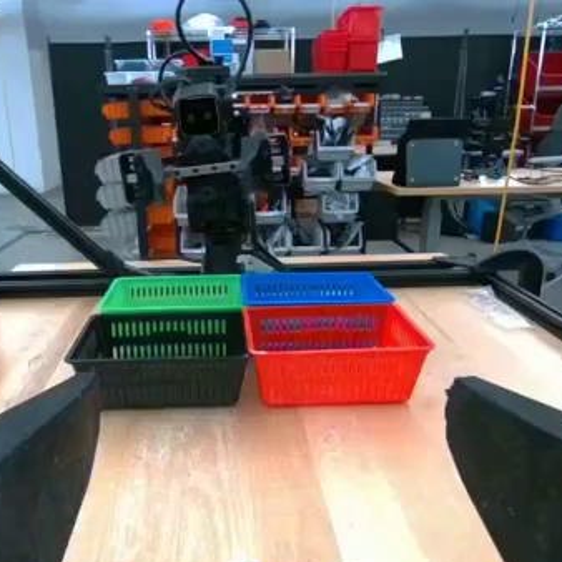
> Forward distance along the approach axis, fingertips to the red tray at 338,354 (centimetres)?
29.2
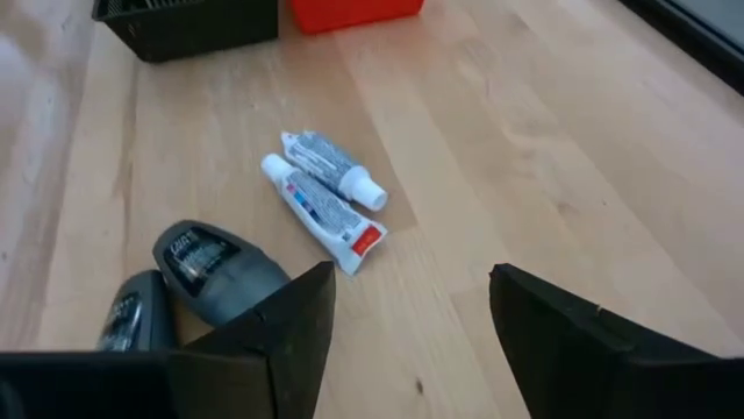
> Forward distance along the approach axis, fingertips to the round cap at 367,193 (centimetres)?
13.5
